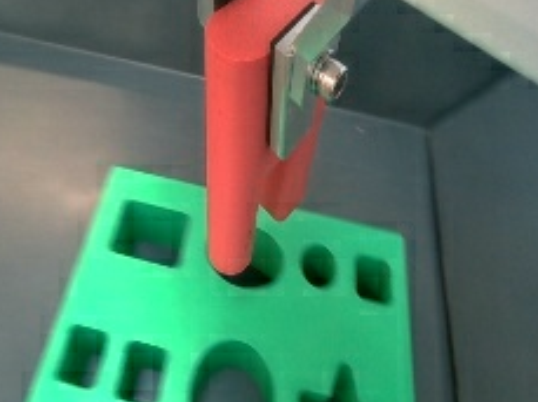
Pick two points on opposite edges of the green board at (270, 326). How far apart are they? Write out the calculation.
Actual span ≈ 23.5 cm
Edges: (55, 326), (407, 326)
Span in the image = 407 - 55 = 352 px
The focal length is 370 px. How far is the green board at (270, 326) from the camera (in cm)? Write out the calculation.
Distance from the camera = focal length * actual span / span in the image = 370 * 23.5 / 352 = 24.7 cm
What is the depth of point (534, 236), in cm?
27.6
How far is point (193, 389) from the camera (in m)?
0.240
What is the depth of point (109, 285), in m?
0.251
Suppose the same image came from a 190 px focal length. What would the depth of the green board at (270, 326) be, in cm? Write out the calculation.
Distance from the camera = focal length * actual span / span in the image = 190 * 23.5 / 352 = 12.7 cm
